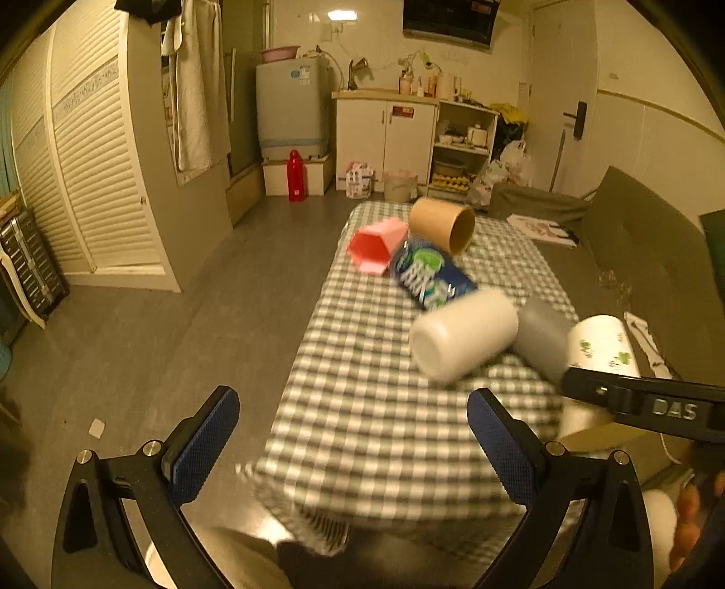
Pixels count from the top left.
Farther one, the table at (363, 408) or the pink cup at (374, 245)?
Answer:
The pink cup
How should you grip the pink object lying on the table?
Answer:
Gently, around its sides, without squeezing hard
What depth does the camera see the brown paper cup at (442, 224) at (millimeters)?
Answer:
399 millimetres
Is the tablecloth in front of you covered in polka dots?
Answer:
No, the tablecloth has a checked pattern.
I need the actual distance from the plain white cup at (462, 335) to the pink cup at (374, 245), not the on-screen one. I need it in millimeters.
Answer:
199 millimetres
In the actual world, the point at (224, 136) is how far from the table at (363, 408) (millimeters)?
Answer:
1571 millimetres
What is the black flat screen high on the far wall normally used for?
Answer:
Watching TV or videos
